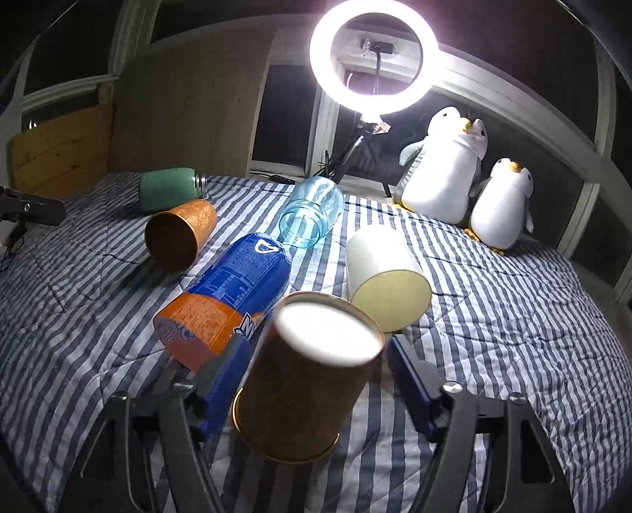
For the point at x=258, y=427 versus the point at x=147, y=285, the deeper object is the point at x=147, y=285.
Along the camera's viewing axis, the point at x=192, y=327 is 127 millimetres out.
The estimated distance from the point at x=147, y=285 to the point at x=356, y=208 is 383 millimetres.
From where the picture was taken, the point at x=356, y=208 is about 461 millimetres away.
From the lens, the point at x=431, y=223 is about 459 millimetres away.
